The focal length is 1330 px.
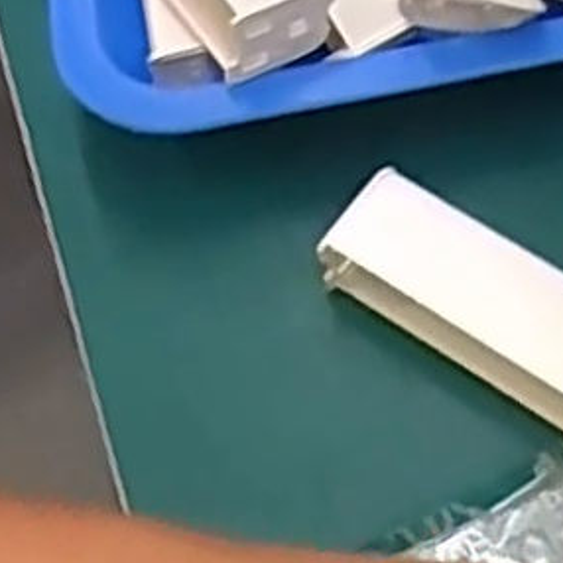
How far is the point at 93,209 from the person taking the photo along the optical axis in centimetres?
40.7

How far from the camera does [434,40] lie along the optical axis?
367 mm

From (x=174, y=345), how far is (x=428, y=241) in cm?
8.9

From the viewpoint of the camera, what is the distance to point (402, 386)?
367mm

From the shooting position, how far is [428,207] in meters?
0.352

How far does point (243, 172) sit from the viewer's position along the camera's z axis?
1.278 feet

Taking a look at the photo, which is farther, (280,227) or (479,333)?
(280,227)

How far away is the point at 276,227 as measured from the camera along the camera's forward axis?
15.08 inches

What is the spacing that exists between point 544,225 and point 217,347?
102 millimetres

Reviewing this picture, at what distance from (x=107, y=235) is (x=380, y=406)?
0.330ft

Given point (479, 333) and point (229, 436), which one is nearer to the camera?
point (479, 333)

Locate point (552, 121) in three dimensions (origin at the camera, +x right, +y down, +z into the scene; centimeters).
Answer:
(7.7, -4.6, 37.1)

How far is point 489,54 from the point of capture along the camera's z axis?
14.25 inches

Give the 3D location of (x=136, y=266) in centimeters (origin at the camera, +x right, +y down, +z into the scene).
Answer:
(-4.3, -0.5, 40.2)

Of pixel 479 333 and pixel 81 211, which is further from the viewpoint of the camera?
pixel 81 211

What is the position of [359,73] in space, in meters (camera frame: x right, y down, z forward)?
(0.022, -0.058, 0.369)

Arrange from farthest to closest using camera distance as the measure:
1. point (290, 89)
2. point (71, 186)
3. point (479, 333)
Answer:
point (71, 186) > point (290, 89) > point (479, 333)

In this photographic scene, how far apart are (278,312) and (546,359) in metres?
0.085

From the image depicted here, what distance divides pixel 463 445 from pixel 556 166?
8.6 cm

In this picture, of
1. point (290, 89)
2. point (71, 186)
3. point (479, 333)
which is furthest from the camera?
point (71, 186)

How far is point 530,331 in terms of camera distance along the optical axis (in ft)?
1.094

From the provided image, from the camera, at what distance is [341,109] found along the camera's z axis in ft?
1.205

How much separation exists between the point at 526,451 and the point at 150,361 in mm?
116
